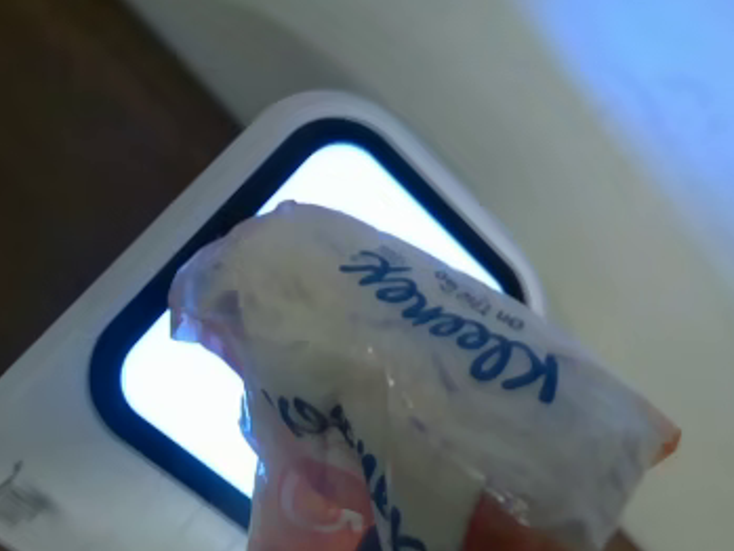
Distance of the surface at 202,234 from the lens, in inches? around 5.8 in
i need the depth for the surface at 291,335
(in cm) around 8.9 cm
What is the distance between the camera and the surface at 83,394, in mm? around 137 mm
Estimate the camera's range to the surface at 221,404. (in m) around 0.146 m
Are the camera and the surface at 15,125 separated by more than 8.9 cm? yes
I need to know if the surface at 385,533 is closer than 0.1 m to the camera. yes
